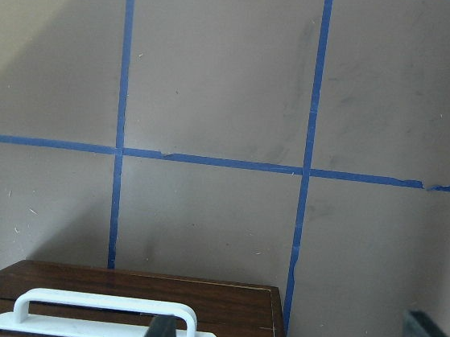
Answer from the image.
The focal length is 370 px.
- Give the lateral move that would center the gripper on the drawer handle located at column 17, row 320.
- Left 9.1 in
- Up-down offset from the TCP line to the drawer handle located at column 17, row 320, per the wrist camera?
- Down 3.2 in
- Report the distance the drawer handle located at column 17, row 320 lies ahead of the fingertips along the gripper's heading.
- 6.5 in
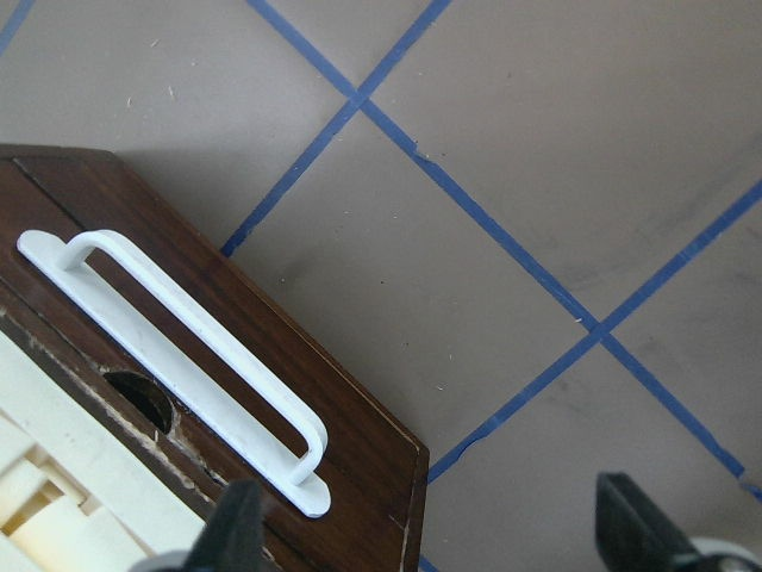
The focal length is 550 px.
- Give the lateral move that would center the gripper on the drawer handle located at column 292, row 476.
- Left 2.3 in
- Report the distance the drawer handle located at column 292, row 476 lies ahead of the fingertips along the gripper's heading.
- 4.4 in
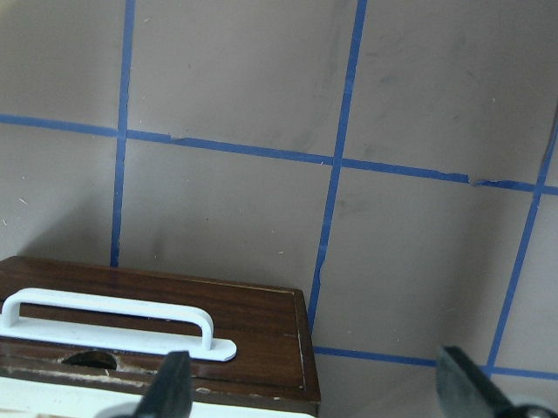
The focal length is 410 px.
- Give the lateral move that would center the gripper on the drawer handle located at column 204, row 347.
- Left 2.9 in
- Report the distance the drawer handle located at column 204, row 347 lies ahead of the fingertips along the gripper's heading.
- 6.2 in
